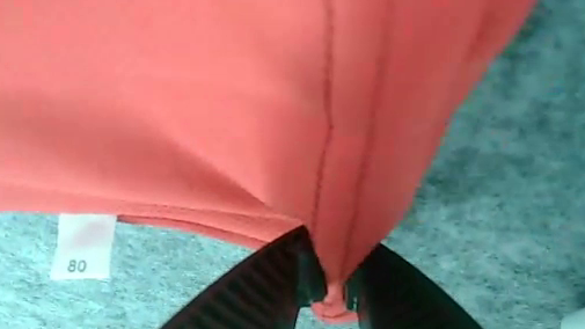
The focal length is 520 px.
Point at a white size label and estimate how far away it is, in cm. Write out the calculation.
Pixel: (82, 246)
Opposite edges: (57, 245), (111, 251)
Span in the image = √((111 - 57)² + (251 - 245)²) = 54 px
Physical span ≈ 1.7 cm
Distance from the camera = focal length · physical span / span in the image = 520 · 1.7 / 54 = 16.4 cm
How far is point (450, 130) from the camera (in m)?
0.107
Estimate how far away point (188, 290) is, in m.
0.168
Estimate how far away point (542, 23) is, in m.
0.087
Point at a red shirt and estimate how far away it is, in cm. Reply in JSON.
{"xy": [219, 29], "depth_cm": 8.8}
